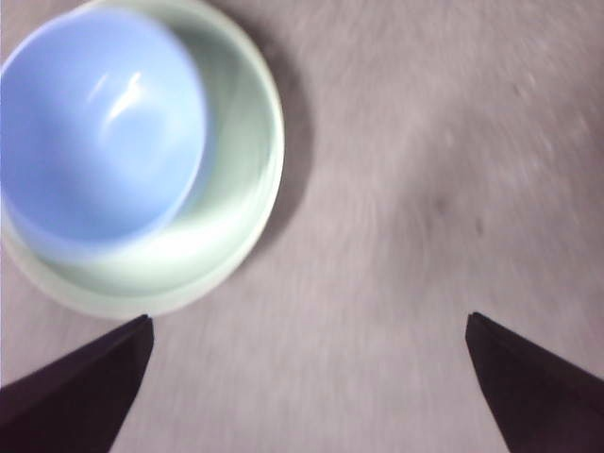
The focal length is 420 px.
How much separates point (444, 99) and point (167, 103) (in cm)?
16.6

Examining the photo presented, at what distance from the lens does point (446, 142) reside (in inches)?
9.75

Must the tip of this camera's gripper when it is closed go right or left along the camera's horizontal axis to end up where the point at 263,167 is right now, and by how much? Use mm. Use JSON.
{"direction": "left", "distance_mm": 29}

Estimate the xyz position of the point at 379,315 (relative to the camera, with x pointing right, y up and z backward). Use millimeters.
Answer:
(42, -54, -252)

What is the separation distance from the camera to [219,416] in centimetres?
26.9

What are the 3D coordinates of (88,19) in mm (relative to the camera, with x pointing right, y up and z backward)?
(-120, 111, -231)

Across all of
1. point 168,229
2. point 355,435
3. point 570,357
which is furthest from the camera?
point 168,229

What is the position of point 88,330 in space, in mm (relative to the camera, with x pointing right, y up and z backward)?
(-150, -71, -289)

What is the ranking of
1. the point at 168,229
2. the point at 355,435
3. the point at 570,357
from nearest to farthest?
the point at 570,357 → the point at 355,435 → the point at 168,229

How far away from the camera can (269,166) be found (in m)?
0.26

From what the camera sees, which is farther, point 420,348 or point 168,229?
point 168,229

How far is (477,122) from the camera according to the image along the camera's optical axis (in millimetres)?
245

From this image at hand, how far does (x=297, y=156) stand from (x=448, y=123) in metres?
0.09

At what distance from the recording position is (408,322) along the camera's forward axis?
24.9 centimetres

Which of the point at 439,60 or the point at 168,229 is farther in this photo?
the point at 168,229

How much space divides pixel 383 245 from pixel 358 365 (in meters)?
0.07

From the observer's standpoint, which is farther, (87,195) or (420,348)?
(87,195)

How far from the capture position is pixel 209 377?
0.27 metres

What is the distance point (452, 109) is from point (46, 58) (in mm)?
235

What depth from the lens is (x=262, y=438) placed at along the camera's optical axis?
0.865 feet

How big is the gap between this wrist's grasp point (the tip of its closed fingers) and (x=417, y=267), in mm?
140

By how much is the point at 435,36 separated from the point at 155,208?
0.647ft

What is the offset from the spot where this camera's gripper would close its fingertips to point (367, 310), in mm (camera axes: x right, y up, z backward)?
(34, -21, -130)

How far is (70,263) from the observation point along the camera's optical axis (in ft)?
0.96

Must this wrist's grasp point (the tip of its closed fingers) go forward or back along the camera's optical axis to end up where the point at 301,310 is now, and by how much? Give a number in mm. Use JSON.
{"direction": "forward", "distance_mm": 138}

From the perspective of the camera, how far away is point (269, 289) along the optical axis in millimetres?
265

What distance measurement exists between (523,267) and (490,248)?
0.066ft
